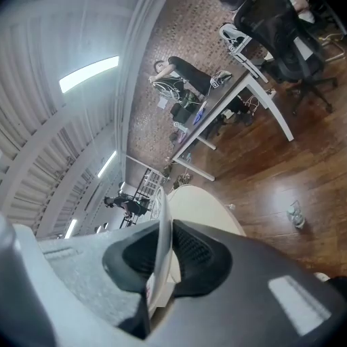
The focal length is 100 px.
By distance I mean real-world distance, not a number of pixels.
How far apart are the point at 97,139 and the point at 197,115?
3055 mm

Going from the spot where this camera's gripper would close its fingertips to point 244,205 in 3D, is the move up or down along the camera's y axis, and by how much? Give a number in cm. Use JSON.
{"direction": "down", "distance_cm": 25.0}

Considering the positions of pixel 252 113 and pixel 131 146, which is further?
pixel 131 146

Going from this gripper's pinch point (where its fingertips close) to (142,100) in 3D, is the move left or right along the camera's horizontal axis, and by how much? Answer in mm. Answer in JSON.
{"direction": "left", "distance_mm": 834}

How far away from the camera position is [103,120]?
8.262ft

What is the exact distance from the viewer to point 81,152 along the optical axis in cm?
221.5

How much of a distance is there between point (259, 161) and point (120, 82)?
2.992m

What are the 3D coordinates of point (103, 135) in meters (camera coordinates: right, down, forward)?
(-2.155, -1.187, 2.694)

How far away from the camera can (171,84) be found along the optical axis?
105.3 cm

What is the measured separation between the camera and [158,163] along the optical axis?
15.250 ft

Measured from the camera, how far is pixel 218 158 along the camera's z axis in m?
1.554

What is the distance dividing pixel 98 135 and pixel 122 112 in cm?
102.1

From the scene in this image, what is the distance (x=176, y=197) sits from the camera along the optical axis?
1.733 feet

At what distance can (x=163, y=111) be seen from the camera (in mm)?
2560

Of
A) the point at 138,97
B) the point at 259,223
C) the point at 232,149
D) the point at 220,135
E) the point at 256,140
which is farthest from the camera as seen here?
the point at 138,97

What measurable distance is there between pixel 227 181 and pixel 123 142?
4227mm

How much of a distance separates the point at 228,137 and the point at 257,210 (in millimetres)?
1208

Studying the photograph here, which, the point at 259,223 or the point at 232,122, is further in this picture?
the point at 232,122

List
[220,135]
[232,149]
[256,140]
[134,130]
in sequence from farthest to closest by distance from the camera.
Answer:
[134,130], [220,135], [232,149], [256,140]

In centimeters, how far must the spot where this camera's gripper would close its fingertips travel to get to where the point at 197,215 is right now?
23.6

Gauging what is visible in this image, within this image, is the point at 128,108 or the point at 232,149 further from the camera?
the point at 128,108

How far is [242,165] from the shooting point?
41.70 inches

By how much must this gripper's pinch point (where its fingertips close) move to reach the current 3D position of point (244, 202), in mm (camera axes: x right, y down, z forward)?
(683, 223, 739)

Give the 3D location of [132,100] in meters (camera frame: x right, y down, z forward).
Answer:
(-1.149, -2.121, 2.445)

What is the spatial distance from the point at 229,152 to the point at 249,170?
1.655ft

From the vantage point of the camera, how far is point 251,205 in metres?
0.773

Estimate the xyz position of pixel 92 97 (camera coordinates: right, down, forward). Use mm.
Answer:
(-1810, -1712, 1616)
